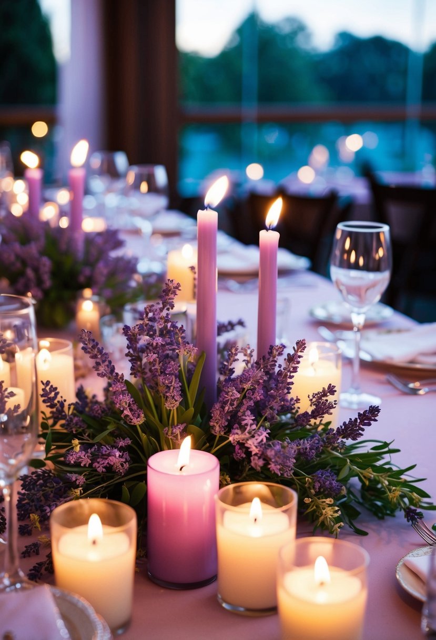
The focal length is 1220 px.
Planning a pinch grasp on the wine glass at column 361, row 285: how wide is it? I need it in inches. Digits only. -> 2.3
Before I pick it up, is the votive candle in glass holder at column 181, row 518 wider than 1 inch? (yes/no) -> yes
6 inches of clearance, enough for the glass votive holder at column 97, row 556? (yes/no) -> yes
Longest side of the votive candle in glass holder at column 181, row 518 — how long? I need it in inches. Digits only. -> 4.6
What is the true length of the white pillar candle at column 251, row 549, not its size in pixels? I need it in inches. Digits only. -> 3.8
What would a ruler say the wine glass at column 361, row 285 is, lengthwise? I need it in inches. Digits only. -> 8.3
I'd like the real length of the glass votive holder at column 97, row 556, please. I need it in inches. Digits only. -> 4.0
